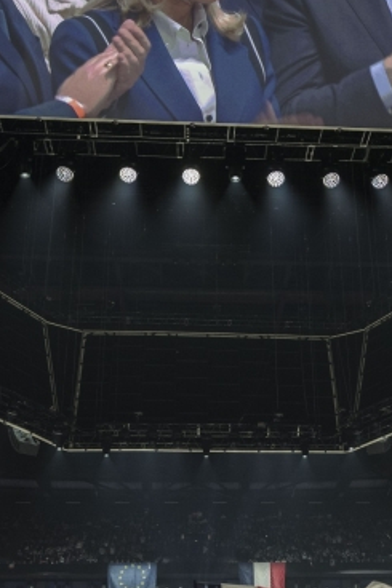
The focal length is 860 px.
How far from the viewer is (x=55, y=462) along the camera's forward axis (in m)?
28.2

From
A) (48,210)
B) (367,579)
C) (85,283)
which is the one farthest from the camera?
(367,579)

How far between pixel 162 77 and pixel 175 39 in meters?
0.62

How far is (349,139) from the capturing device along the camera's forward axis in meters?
12.0

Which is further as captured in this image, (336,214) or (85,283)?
(85,283)

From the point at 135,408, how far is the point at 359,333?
618 cm

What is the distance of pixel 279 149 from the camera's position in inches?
555

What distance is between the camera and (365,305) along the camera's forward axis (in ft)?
65.3

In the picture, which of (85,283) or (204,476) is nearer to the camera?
(85,283)

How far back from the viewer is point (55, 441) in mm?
22289

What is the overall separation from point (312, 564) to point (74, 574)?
7914 millimetres

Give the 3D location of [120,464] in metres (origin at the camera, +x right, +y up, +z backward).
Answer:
(-2.50, -5.67, -28.63)

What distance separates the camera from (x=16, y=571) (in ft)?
91.8

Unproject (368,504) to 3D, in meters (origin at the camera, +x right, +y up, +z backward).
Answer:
(6.18, -7.52, -30.48)

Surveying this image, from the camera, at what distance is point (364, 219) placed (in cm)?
1661

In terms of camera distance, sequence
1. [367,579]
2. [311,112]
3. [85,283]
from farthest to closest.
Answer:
[367,579] → [85,283] → [311,112]

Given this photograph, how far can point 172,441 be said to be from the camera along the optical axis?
22.6m

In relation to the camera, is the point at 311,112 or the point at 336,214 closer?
the point at 311,112

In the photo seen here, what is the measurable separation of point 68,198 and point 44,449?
1341cm

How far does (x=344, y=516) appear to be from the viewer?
30774 millimetres

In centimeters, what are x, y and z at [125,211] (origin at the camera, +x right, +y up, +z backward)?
(-135, 158, -1673)

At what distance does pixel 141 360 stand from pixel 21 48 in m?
12.1

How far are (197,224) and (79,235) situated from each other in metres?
2.42
